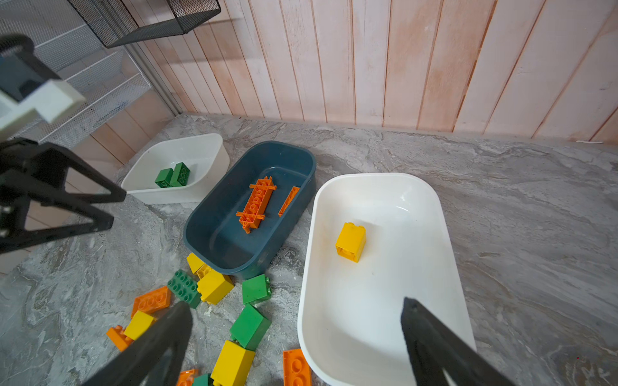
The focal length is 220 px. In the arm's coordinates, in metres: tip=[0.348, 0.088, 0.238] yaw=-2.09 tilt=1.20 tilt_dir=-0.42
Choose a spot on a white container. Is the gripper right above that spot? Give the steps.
White container: at (351, 335)
Spot straight below the gripper: (339, 359)
Gap right in the image ≈ 0.015 m
Gap up in the image ≈ 0.024 m
Image right, in the arm's axes = (cos(yaw), sin(yaw)) = (cos(-2.09), sin(-2.09)) = (-0.496, -0.868)
Image up, in the arm's axes = (-sin(yaw), cos(yaw)) = (0.868, -0.496)
Move = gap right · image right + gap up · image up = 0.015 · (-0.496, -0.868) + 0.024 · (0.868, -0.496) = (0.013, -0.025) m
New position = tip + move = (0.348, 0.088) + (0.013, -0.025) = (0.361, 0.063) m
Length of the move = √(0.013² + (-0.025)²) = 0.028 m
Lined up (within 0.02 m)? 0.028 ≥ 0.02, so no
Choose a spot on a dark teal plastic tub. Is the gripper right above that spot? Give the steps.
Dark teal plastic tub: at (239, 253)
Spot straight below the gripper: (339, 359)
Gap right in the image ≈ -0.157 m
Gap up in the image ≈ 0.149 m
Image right, in the arm's axes = (cos(yaw), sin(yaw)) = (cos(-2.09), sin(-2.09)) = (-0.496, -0.868)
Image up, in the arm's axes = (-sin(yaw), cos(yaw)) = (0.868, -0.496)
Move = gap right · image right + gap up · image up = -0.157 · (-0.496, -0.868) + 0.149 · (0.868, -0.496) = (0.207, 0.062) m
New position = tip + move = (0.348, 0.088) + (0.207, 0.062) = (0.555, 0.150) m
Length of the move = √(0.207² + 0.062²) = 0.216 m
Lined up (within 0.02 m)? 0.216 ≥ 0.02, so no
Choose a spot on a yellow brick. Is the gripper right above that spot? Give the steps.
Yellow brick: at (142, 320)
Spot straight below the gripper: (339, 359)
Gap right in the image ≈ -0.285 m
Gap up in the image ≈ 0.053 m
Image right, in the arm's axes = (cos(yaw), sin(yaw)) = (cos(-2.09), sin(-2.09)) = (-0.496, -0.868)
Image up, in the arm's axes = (-sin(yaw), cos(yaw)) = (0.868, -0.496)
Move = gap right · image right + gap up · image up = -0.285 · (-0.496, -0.868) + 0.053 · (0.868, -0.496) = (0.187, 0.221) m
New position = tip + move = (0.348, 0.088) + (0.187, 0.221) = (0.535, 0.309) m
Length of the move = √(0.187² + 0.221²) = 0.289 m
Lined up (within 0.02 m)? 0.289 ≥ 0.02, so no
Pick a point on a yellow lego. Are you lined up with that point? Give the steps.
Yellow lego: at (351, 242)
Spot straight below the gripper: (339, 359)
Gap right in the image ≈ 0.036 m
Gap up in the image ≈ 0.125 m
Image right, in the arm's axes = (cos(yaw), sin(yaw)) = (cos(-2.09), sin(-2.09)) = (-0.496, -0.868)
Image up, in the arm's axes = (-sin(yaw), cos(yaw)) = (0.868, -0.496)
Move = gap right · image right + gap up · image up = 0.036 · (-0.496, -0.868) + 0.125 · (0.868, -0.496) = (0.091, -0.093) m
New position = tip + move = (0.348, 0.088) + (0.091, -0.093) = (0.439, -0.005) m
Length of the move = √(0.091² + (-0.093)²) = 0.130 m
Lined up (within 0.02 m)? 0.130 ≥ 0.02, so no
